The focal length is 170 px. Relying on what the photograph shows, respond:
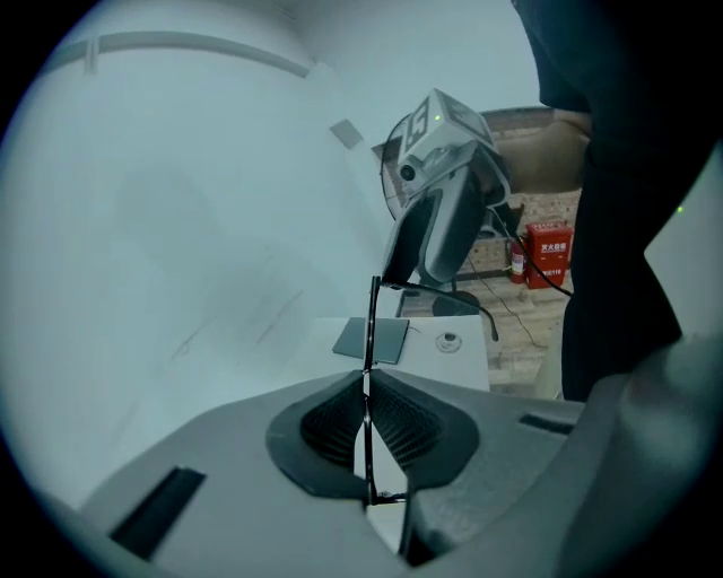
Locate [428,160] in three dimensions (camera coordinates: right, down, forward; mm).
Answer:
(68, -131, 146)

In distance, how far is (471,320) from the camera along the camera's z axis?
0.399 metres

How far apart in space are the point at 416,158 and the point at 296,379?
571 millimetres

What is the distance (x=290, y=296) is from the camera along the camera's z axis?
0.593m

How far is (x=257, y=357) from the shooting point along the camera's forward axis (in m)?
0.448

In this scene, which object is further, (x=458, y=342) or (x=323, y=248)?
(x=323, y=248)

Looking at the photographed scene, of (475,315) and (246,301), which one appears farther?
(246,301)

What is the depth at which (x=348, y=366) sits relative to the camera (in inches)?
17.14

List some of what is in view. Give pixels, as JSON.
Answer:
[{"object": "glasses", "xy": [458, 298]}]

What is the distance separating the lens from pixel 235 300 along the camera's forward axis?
16.60 inches

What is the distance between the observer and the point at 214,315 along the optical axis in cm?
36.4

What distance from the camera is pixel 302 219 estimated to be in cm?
67.0

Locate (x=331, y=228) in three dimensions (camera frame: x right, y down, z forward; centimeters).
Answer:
(-15.8, -30.0, 83.3)

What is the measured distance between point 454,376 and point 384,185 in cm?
138.8

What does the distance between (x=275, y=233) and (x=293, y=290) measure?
0.722 feet

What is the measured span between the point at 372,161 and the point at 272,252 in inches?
41.40

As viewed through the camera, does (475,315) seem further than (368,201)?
No

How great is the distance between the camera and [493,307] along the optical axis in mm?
1212
